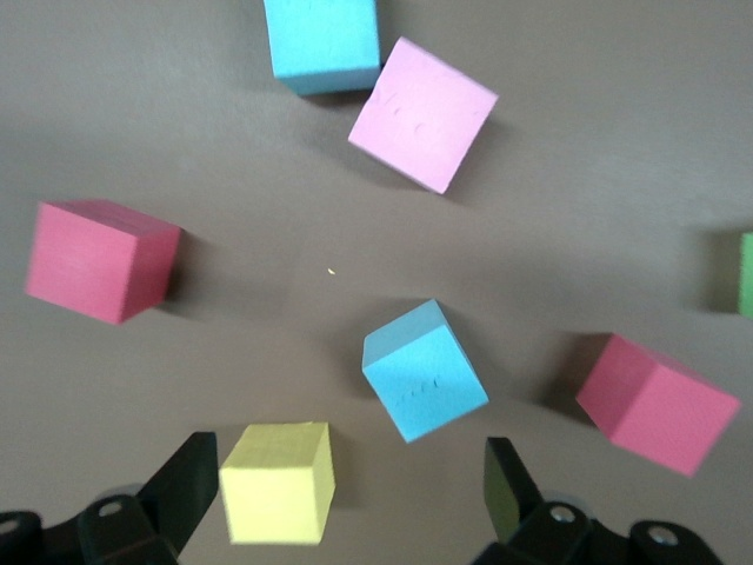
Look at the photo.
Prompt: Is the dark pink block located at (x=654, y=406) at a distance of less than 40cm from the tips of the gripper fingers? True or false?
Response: true

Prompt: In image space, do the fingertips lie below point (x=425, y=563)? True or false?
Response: false

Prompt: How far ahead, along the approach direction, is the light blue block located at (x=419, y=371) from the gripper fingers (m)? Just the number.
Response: 0.120

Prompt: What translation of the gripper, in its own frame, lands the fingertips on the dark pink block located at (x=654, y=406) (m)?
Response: right by 0.184, down by 0.024 and forward by 0.121

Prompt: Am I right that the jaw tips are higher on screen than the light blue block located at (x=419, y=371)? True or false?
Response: false

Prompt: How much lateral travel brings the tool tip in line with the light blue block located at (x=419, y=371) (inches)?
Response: right by 1.4

